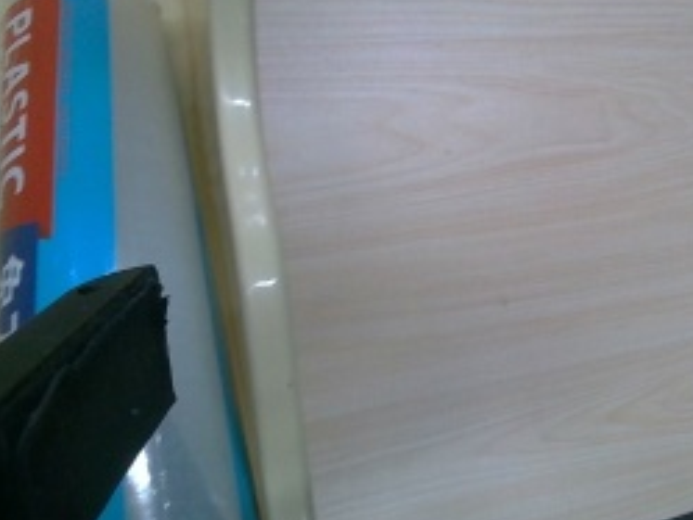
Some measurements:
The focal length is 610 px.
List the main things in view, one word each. package, table, gripper
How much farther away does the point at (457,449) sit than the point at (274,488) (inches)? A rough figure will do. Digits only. 7
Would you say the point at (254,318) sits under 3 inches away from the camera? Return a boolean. False
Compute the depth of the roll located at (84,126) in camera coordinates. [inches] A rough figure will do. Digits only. 7
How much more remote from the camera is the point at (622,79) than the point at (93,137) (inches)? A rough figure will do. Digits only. 6
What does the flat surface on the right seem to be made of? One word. wood
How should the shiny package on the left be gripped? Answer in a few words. Gently, across its narrow width
